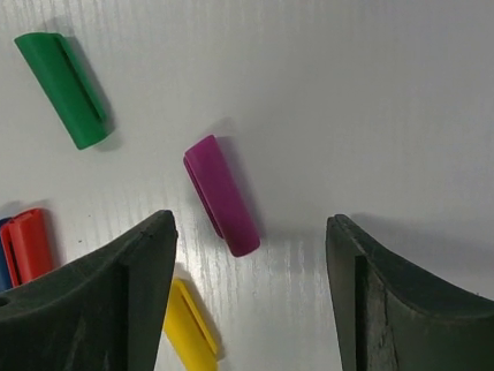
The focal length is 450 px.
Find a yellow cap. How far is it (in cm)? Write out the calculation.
Position in the image: (185, 328)
Opposite edges: (169, 340), (204, 322)
Span in pixels = sqrt((204 - 169)^2 + (340 - 322)^2) = 39 px
True span ≈ 1.4 cm
Distance from the camera = focal length * true span / span in pixels = 450 * 1.4 / 39 = 16.2 cm
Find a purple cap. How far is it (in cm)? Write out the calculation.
Position in the image: (204, 159)
Opposite edges: (197, 144), (246, 254)
Span in pixels = sqrt((246 - 197)^2 + (254 - 144)^2) = 120 px
True span ≈ 4.1 cm
Distance from the camera = focal length * true span / span in pixels = 450 * 4.1 / 120 = 15.4 cm
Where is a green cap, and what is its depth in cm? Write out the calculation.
Position in the image: (53, 61)
Opposite edges: (36, 33), (100, 141)
Span in pixels = sqrt((100 - 36)^2 + (141 - 33)^2) = 126 px
True span ≈ 4.0 cm
Distance from the camera = focal length * true span / span in pixels = 450 * 4.0 / 126 = 14.3 cm
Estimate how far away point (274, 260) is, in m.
0.162
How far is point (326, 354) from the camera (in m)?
0.167
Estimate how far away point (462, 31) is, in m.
0.136
